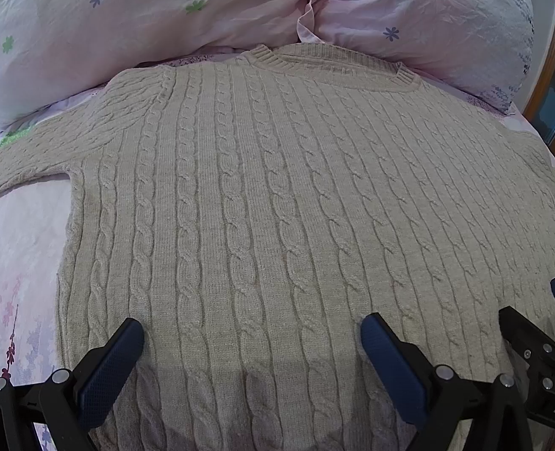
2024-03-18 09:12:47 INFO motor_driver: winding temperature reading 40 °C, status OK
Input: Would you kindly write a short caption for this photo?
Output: A beige cable-knit sweater lies spread out on a bed in front of a robot's gripper.
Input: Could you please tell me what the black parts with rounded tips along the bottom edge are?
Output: They appear to be the fingers of the robot's grippers.
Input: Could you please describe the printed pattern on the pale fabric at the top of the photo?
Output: The pale fabric has small floral motifs scattered over it.
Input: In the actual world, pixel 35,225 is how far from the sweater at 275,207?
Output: 0.180 m
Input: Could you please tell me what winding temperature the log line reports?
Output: The log line reports a winding temperature of 40 °C.
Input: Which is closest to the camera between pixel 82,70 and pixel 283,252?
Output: pixel 283,252
